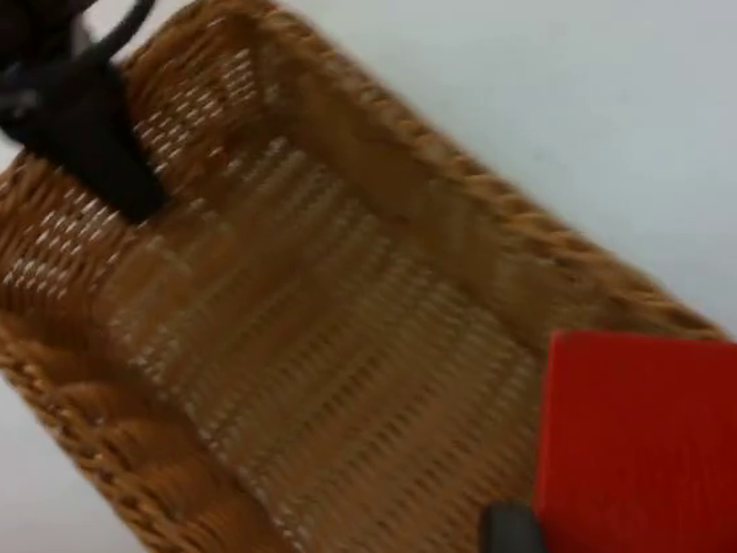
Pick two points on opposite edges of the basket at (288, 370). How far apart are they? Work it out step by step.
Actual size ≈ 19.5 cm
Edge pixels: (124, 521), (454, 146)
Size in the image = √((454 - 124)² + (521 - 146)²) = 500 px
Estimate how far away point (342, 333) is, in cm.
40.6
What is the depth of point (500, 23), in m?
0.487
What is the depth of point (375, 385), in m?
0.393
